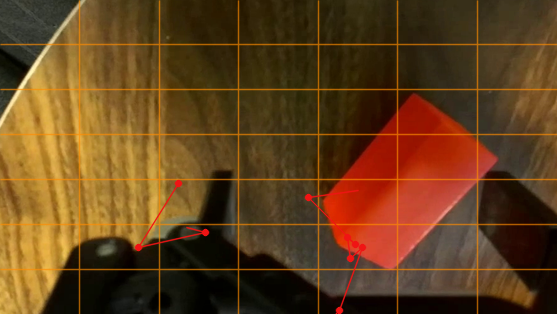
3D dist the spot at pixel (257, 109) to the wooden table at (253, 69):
1.6 centimetres
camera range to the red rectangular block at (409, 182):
16.4 centimetres
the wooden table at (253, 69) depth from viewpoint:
16.8 centimetres
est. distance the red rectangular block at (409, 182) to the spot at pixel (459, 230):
7.3 centimetres
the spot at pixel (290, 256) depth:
21.4 centimetres
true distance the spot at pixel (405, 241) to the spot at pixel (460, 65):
7.1 centimetres
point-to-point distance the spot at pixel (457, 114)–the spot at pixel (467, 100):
0.7 centimetres
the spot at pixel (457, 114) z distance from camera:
19.0 centimetres
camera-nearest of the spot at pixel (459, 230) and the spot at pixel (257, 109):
the spot at pixel (257, 109)
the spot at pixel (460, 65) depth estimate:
17.9 centimetres
